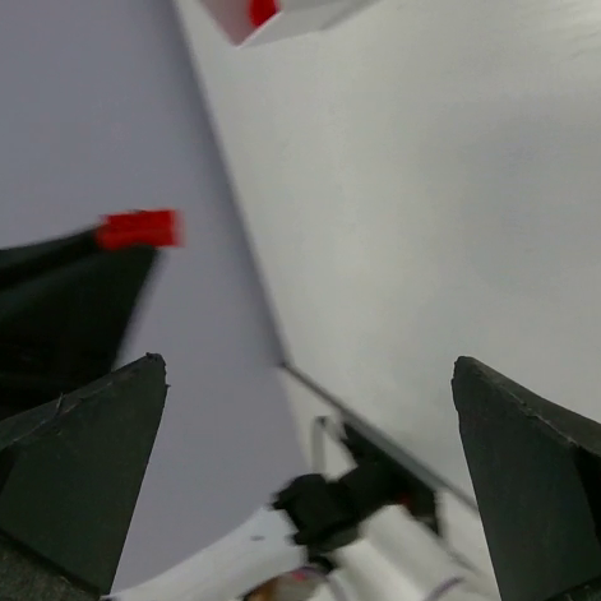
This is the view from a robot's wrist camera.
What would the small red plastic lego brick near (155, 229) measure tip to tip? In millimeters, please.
About 37 millimeters.
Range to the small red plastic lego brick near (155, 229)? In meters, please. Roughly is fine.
About 0.21 meters.
